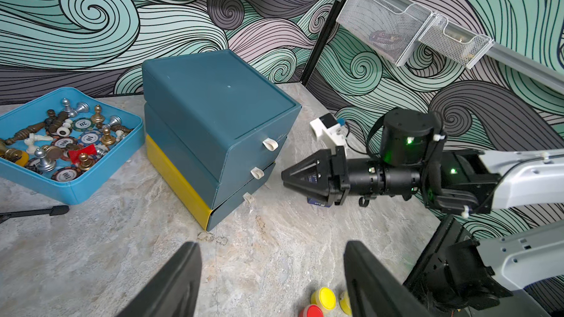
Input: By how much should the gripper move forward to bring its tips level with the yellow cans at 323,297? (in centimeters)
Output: 13.7 centimeters
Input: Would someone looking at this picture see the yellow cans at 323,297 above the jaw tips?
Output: no
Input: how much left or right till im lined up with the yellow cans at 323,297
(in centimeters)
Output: right: 8.7 centimeters
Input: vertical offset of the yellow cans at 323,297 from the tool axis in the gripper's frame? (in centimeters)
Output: down: 30.9 centimeters
